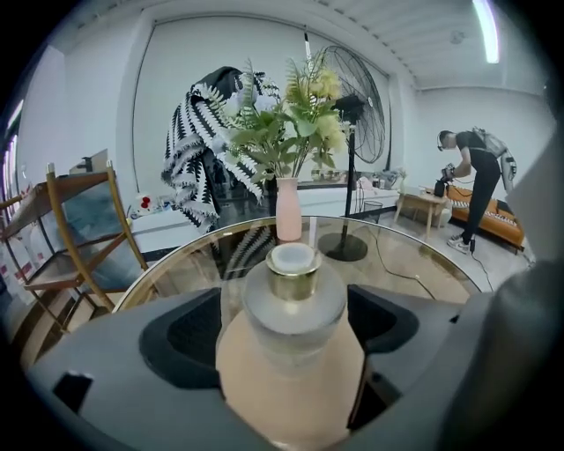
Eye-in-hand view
At what distance from the camera does the tall black pedestal fan at (352, 114) appear? A rough figure will do. Answer: 62 centimeters
What's the camera depth reading for the spot at (212, 144)? A rough figure will do. Answer: 24 centimeters
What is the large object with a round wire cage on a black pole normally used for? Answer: It is used to blow air and keep people cool.
What's the range from the camera to the spot at (258, 258)? A rough figure will do. Answer: 24 centimeters
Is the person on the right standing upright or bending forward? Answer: The person is bending forward.
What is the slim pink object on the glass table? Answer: It is a vase.
Need depth of the black-and-white striped garment at (198, 144) from the camera. A rough figure will do. Answer: 42 centimeters
